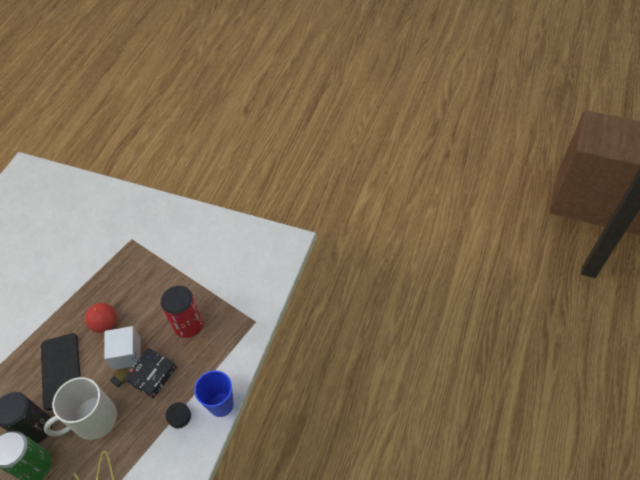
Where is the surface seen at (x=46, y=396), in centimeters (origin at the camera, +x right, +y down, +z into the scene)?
(-56.2, 32.2, 128.8)

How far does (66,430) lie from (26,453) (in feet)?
0.363

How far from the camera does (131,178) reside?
8.161ft

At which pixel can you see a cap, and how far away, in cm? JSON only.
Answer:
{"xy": [178, 415], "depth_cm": 124.4}

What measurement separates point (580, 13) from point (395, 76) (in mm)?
981

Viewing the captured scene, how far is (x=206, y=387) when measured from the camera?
4.067ft

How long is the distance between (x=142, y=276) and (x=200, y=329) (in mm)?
208

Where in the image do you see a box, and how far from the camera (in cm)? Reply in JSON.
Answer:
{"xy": [150, 373], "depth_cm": 128.6}

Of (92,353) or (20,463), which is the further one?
(92,353)

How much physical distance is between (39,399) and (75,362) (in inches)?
3.89

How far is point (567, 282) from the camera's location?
7.060 ft

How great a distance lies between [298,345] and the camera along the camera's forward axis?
2.058m

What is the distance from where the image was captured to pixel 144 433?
1246 millimetres

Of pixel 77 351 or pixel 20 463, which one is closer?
pixel 20 463

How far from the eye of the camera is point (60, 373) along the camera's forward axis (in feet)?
4.314

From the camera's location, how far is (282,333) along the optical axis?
2084mm

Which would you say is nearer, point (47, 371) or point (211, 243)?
point (47, 371)

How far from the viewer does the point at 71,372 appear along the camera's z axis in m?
1.315

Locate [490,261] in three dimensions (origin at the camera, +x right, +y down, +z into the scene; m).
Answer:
(0.602, 0.076, 2.211)
